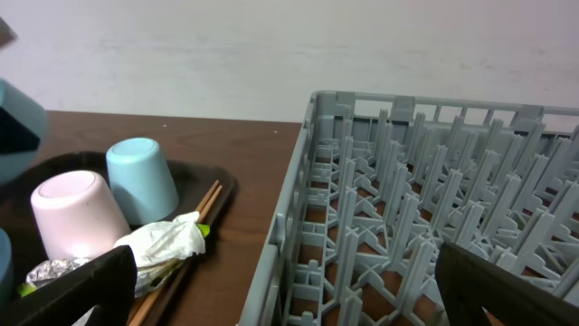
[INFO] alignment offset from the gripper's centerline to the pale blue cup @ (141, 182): left by 160 mm, down by 82 mm
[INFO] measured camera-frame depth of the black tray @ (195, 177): 427 mm
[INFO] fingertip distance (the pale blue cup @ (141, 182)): 276 mm
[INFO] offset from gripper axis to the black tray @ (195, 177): left by 135 mm, down by 126 mm
